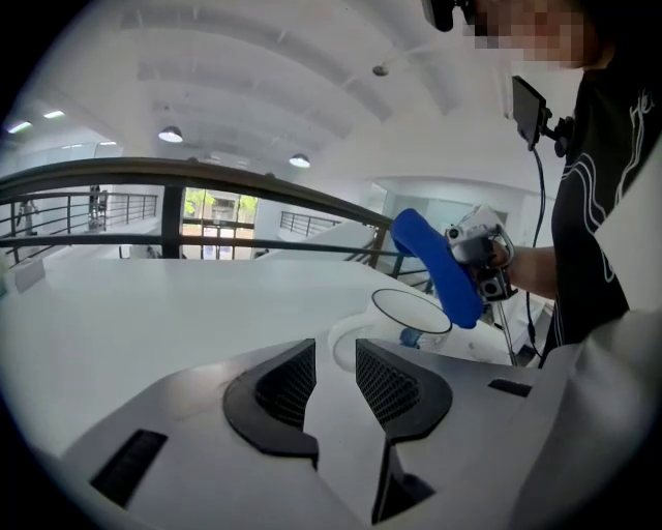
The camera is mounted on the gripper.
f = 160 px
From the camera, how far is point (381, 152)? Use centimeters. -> 320.1cm.
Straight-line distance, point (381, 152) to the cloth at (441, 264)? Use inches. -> Best guess: 163.4in.
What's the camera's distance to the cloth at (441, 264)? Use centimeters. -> Around 14.8cm.
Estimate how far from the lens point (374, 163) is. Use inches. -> That's 133.3in.
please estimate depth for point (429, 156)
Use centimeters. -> Roughly 243.5cm.
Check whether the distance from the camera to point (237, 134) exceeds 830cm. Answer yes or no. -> no
